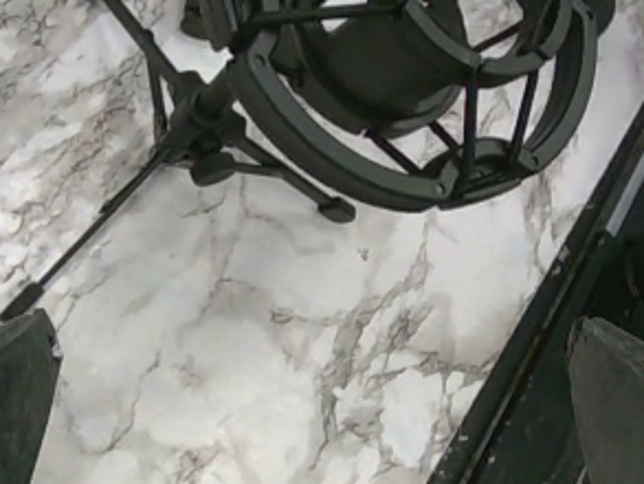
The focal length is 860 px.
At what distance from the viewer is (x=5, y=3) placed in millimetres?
435

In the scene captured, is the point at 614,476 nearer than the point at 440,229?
Yes

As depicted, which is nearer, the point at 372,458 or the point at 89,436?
the point at 89,436

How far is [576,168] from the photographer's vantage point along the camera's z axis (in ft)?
2.038

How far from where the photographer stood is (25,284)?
39.7 cm

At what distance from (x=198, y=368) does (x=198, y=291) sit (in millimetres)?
39

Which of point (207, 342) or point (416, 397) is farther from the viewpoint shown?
point (416, 397)

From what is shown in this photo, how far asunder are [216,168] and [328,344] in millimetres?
124

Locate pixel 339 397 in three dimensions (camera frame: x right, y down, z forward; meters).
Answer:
(0.010, 0.083, 0.463)

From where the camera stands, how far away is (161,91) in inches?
18.10

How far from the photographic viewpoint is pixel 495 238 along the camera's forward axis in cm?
55.7

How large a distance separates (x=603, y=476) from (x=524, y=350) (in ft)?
1.381

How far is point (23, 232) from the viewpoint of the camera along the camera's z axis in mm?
404

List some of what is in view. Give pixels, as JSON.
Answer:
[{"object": "stand", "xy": [396, 25]}]

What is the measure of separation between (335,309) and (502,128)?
0.651 feet

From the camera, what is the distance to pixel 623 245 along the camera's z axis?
611 millimetres

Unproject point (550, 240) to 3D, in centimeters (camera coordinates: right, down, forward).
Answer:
(15.6, -0.1, 58.2)

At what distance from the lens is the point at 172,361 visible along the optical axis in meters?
0.422
